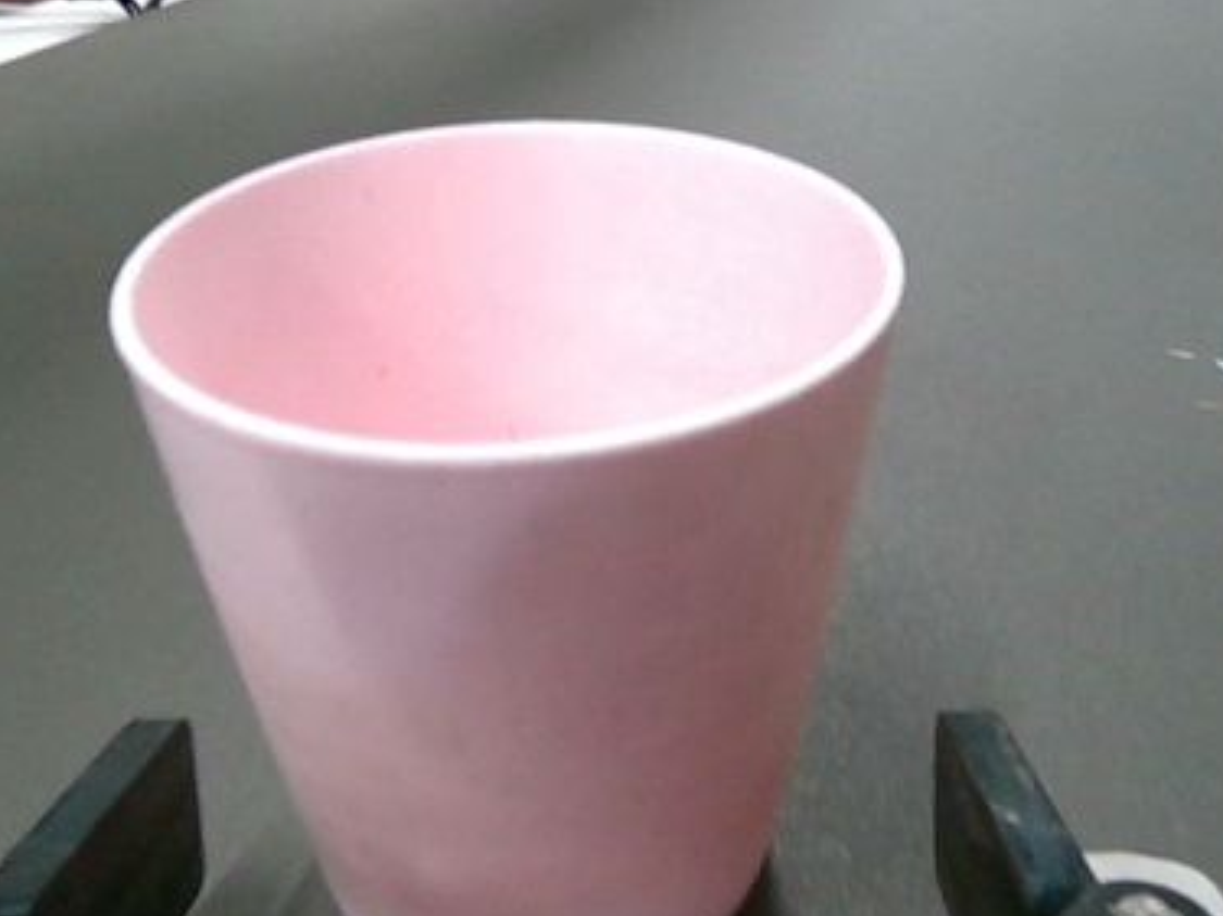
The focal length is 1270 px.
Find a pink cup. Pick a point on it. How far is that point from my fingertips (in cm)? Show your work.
Where the fingertips would meet: at (573, 801), depth ~ 16.4 cm
Pink cup: at (507, 399), depth ~ 16.4 cm
Forward = object depth - fingertip depth = 16.4 - 16.4 = 0.0 cm
Right of the fingertips ~ -0.8 cm
Down from the fingertips ~ -5.3 cm
Distance = sqrt(forward**2 + right**2 + down**2) = sqrt(0.0**2 + (-0.8)**2 + (-5.3)**2) = 5.4 cm
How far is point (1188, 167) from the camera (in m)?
0.378
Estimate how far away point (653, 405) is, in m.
0.160
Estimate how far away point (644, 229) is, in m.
0.156
